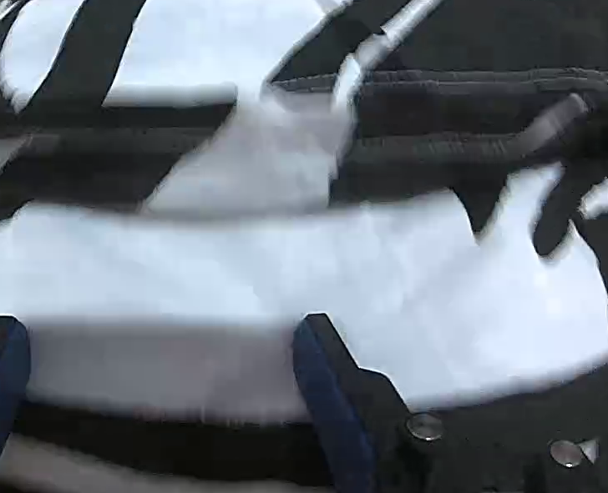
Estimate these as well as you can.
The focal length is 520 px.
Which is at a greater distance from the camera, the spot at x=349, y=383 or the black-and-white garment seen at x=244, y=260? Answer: the black-and-white garment seen at x=244, y=260
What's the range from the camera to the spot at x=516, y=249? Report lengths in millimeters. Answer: approx. 134 millimeters
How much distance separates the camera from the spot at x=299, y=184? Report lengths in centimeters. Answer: approx. 12.6 centimeters
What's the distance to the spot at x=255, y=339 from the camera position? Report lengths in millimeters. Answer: approx. 117 millimeters
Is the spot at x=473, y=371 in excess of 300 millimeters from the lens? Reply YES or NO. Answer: NO
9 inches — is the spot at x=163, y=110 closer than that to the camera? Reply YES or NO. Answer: YES
